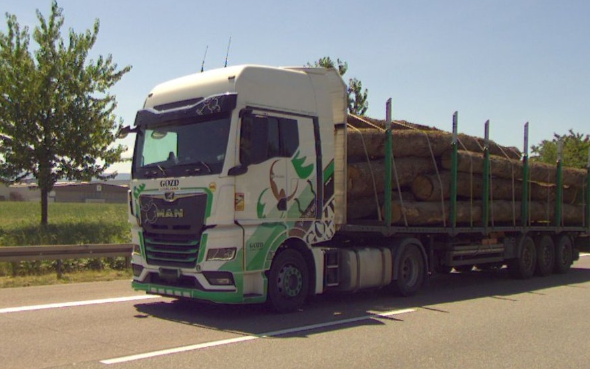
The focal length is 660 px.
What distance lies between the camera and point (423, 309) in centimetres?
1115

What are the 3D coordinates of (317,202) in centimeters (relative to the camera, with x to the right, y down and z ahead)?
(32, 28, 1090)

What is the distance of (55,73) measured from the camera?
63.7 feet

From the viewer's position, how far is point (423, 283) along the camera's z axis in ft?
44.2

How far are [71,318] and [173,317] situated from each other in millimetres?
1447

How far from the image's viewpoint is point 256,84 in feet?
32.8

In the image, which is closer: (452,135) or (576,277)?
(452,135)

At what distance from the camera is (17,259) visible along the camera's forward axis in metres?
13.1

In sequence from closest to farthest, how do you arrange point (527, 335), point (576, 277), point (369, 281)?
point (527, 335) < point (369, 281) < point (576, 277)

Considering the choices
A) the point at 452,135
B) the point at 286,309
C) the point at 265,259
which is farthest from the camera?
the point at 452,135

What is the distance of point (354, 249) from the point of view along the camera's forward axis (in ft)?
39.2

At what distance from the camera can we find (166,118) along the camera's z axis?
1105cm

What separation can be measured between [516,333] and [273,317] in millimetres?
3110

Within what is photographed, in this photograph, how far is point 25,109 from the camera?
20.2 metres

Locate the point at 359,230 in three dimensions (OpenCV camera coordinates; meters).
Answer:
(1.15, 0.84, 12.90)

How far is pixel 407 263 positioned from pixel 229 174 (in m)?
4.62

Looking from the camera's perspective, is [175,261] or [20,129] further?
[20,129]

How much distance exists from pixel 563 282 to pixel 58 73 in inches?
585

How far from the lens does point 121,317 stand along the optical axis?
9126 mm

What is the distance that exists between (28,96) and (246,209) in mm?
12019

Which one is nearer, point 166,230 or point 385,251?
point 166,230

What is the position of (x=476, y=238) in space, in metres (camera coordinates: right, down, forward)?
(3.88, 1.17, 15.74)

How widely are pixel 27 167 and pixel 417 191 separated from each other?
37.3ft
